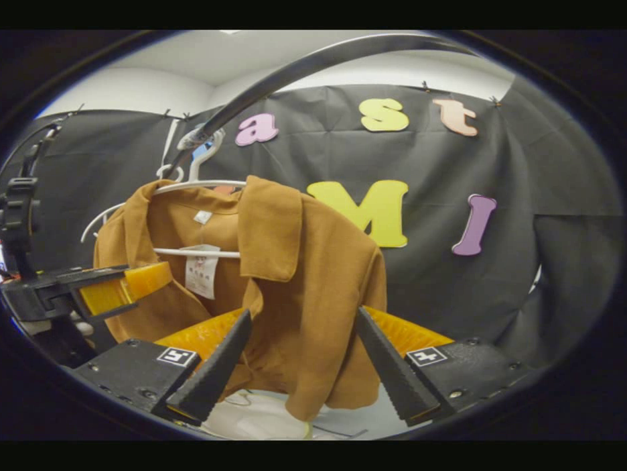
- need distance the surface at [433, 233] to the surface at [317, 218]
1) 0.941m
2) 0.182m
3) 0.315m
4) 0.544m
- 4
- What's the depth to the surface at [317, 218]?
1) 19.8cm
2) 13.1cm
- 1
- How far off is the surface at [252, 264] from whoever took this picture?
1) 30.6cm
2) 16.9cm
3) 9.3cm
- 2
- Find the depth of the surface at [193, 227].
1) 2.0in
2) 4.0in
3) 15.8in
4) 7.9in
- 4
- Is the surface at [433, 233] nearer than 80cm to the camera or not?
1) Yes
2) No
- 1
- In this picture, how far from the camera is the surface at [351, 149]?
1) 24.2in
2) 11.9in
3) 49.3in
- 1
